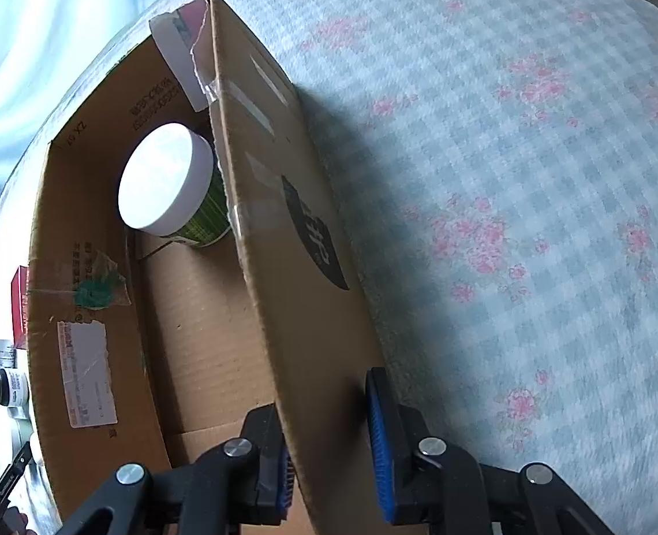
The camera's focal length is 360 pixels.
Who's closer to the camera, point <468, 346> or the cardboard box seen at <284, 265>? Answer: The cardboard box seen at <284, 265>
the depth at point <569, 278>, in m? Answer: Roughly 0.150 metres
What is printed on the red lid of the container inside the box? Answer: The lid is white, not red, and looks plain.
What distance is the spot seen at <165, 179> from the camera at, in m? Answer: Roughly 0.180 metres
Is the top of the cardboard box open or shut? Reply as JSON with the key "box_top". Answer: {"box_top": "open"}
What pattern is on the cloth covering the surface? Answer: It has a blue and white check with clusters of pink flowers.
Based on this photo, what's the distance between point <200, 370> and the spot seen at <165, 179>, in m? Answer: Roughly 0.125 metres
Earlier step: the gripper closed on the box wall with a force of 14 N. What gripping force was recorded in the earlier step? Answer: 14 N
